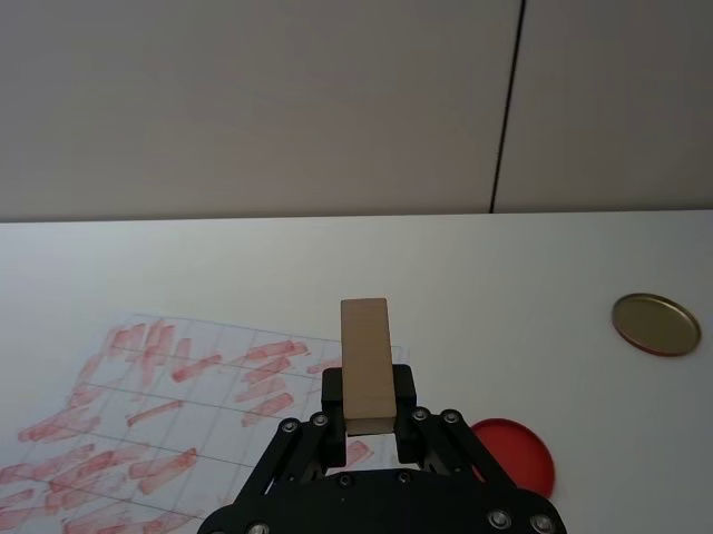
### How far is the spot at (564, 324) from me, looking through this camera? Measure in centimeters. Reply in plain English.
The estimated depth of the spot at (564, 324) from the camera is 38.6 cm.

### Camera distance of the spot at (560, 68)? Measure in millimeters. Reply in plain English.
The distance between the lens and the spot at (560, 68) is 387 mm.

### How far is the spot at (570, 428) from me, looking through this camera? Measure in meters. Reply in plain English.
From the viewpoint of this photo, the spot at (570, 428) is 0.320 m away.

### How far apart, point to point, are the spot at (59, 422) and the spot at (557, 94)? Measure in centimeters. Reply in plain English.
The distance of the spot at (59, 422) from the spot at (557, 94) is about 51.6 cm.

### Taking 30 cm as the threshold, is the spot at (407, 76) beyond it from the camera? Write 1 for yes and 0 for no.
1

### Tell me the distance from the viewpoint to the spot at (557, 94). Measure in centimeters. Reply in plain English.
The spot at (557, 94) sits 40.3 cm from the camera.

